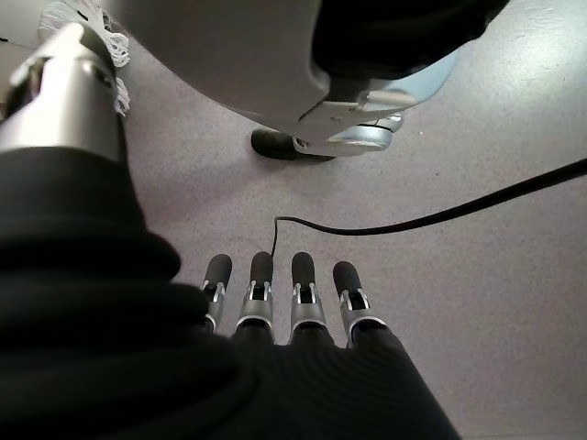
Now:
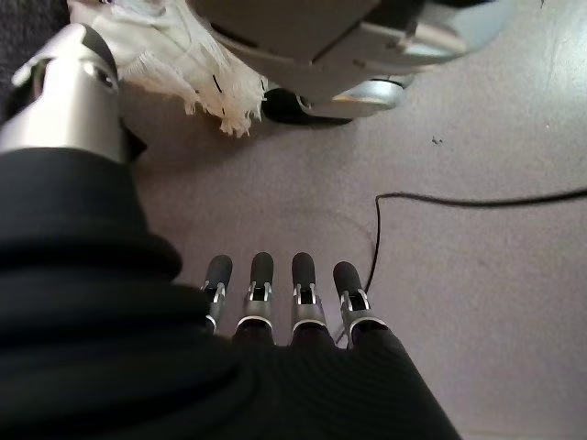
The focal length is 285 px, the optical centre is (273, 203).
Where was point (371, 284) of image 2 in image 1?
hidden
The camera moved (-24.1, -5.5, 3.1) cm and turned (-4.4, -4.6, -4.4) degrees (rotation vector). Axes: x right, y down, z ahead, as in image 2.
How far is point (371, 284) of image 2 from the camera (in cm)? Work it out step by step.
Same point in image 1: hidden, so can't triangulate
Estimated depth ≈ 67.6 cm
